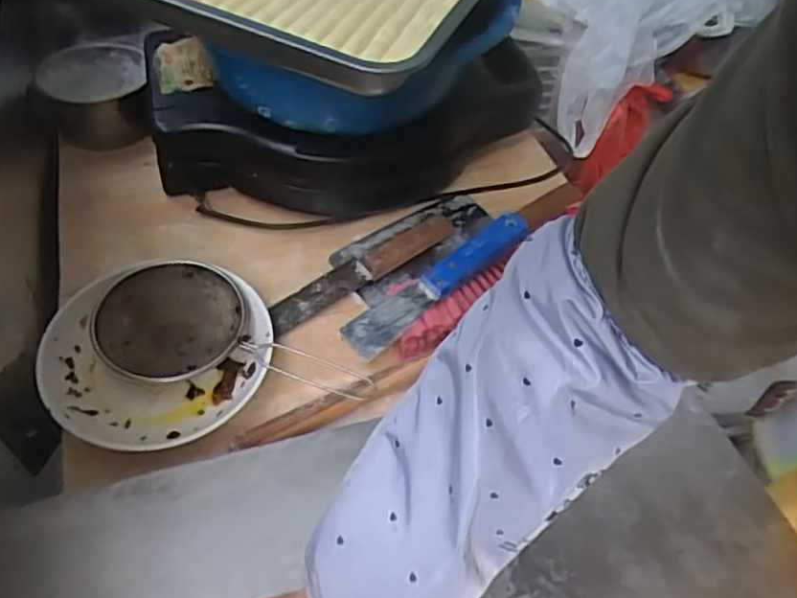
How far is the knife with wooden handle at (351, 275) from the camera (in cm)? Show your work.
Opposite edges: (272, 323), (450, 218)
Actual span ≈ 21.5 cm
Apparent span = sqrt((450 - 272)^2 + (323 - 218)^2) = 207 px
Focal length ≈ 650 px
Depth = focal length * actual span / apparent span = 650 * 21.5 / 207 = 67.5 cm
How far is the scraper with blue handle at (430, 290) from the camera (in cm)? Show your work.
Opposite edges: (352, 346), (522, 217)
Actual span ≈ 20.9 cm
Apparent span = sqrt((522 - 352)^2 + (346 - 217)^2) = 213 px
Depth = focal length * actual span / apparent span = 650 * 20.9 / 213 = 63.8 cm
